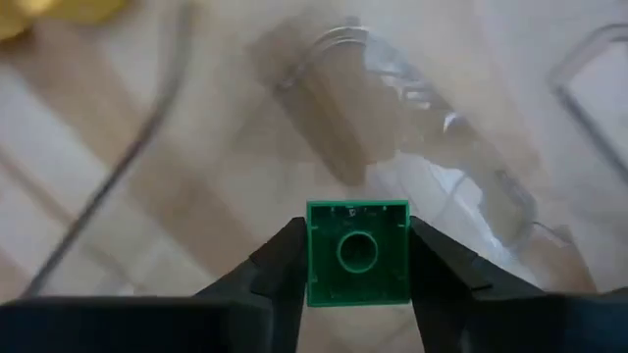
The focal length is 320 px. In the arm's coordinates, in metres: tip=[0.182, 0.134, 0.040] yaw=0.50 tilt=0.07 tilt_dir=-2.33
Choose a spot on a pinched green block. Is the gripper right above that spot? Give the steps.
Pinched green block: at (357, 252)
Where the gripper would land: (349, 232)
Offset right in the image ≈ 0.002 m
Offset up in the image ≈ 0.004 m
Image right, in the arm's axes = (cos(yaw), sin(yaw)) = (cos(0.50), sin(0.50)) = (0.878, 0.479)
Image up, in the arm's axes = (-sin(yaw), cos(yaw)) = (-0.479, 0.878)
Move = offset right × image right + offset up × image up = 0.002 × (0.878, 0.479) + 0.004 × (-0.479, 0.878) = (0.000, 0.004) m
Goal = tip + move = (0.182, 0.134) + (0.000, 0.004) = (0.182, 0.138) m
Distance to move = √(0.000² + 0.004²) = 0.004 m
Lined up (within 0.02 m)? 0.004 < 0.02, so yes
